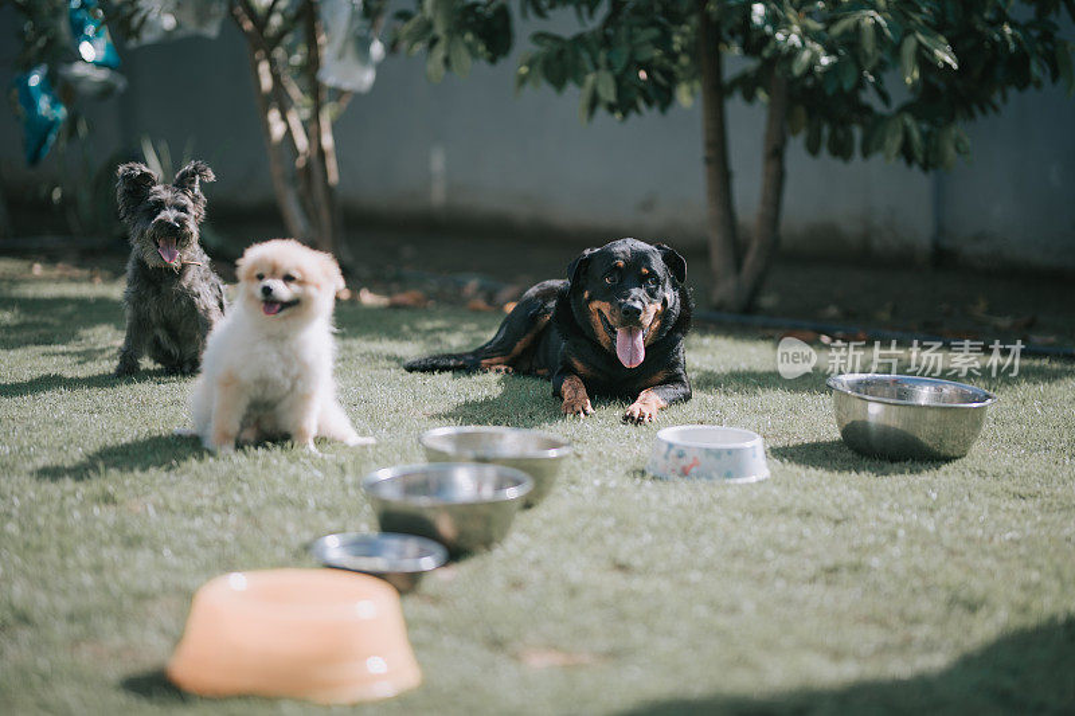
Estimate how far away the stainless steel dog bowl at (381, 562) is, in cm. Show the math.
Endpoints: (309, 549), (448, 558)
Real size: about 39.3 cm
Apparent size = sqrt((448 - 309)^2 + (558 - 549)^2) = 139 px
Focal length: about 960 px
Depth = focal length * real size / apparent size = 960 * 39.3 / 139 = 271.4 cm
